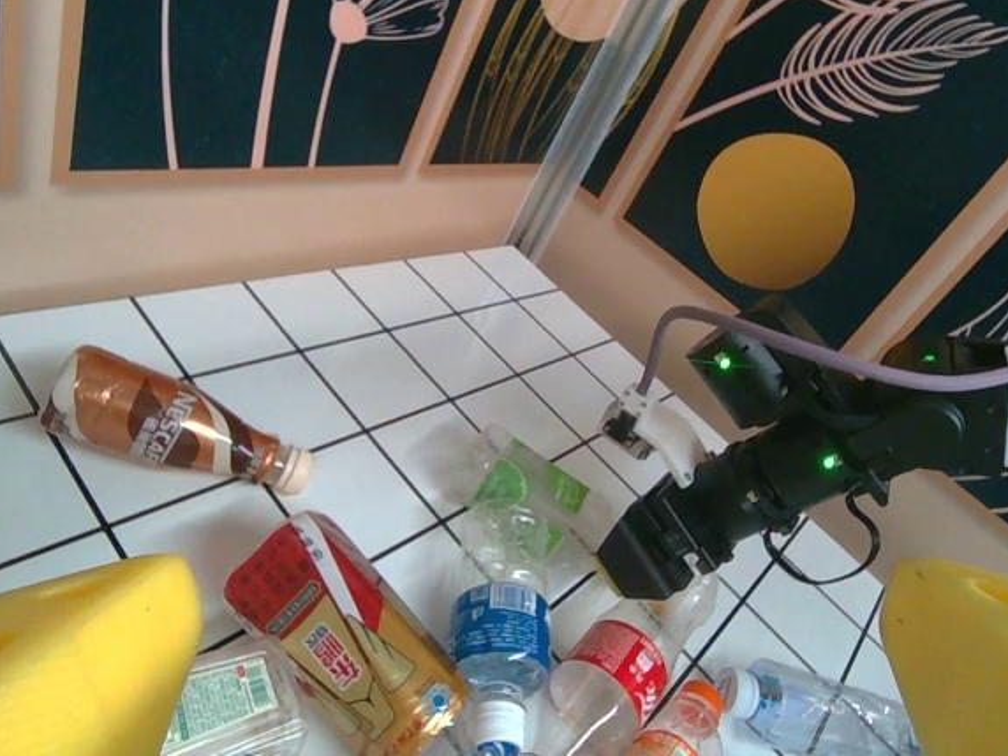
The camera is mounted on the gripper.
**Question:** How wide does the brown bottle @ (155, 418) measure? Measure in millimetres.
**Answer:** 52

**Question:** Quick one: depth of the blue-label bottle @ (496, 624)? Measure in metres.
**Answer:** 0.415

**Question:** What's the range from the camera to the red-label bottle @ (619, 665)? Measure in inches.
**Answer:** 16.8

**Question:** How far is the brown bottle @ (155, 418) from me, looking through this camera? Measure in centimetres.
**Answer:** 42.8

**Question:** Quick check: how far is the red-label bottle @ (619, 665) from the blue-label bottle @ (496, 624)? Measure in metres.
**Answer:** 0.082

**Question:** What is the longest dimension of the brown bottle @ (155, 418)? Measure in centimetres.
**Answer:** 16.2

